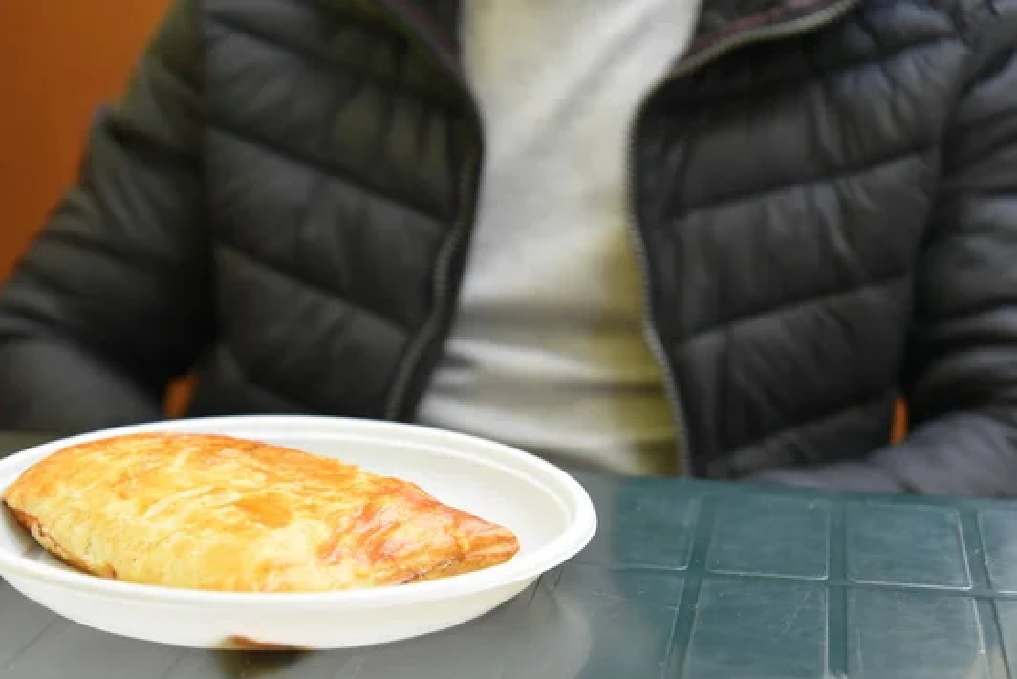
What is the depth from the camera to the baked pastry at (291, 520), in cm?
104.7
